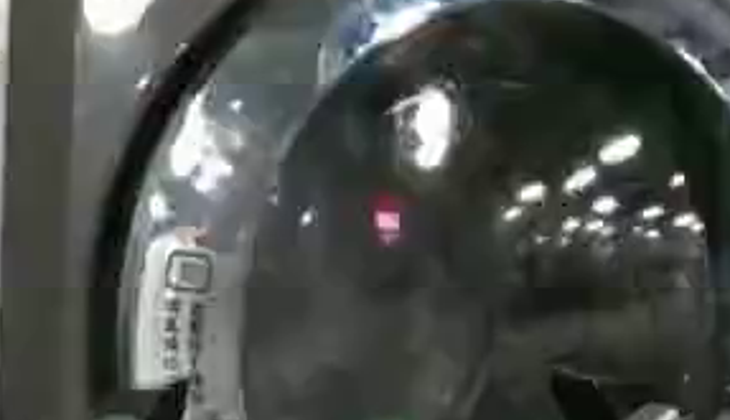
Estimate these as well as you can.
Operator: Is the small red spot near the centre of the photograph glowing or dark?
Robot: The small red spot is glowing brightly.
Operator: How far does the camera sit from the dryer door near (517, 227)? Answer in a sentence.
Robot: As far as I can tell, the dryer door near (517, 227) is 62.1 cm from the camera.
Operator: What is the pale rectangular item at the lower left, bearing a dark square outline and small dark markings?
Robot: A label or sticker
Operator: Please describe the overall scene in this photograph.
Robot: The photograph is a blurry close-up of a large, rounded, dark glossy surface with a shiny rim, resembling the door of a washing machine or dryer. Many bright lights are reflected in it, along with a small red glow near the middle. A grey surface borders the scene on the left.
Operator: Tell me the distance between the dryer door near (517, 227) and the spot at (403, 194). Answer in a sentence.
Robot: The vector from the dryer door near (517, 227) to the spot at (403, 194) has a length of 9.3 cm.
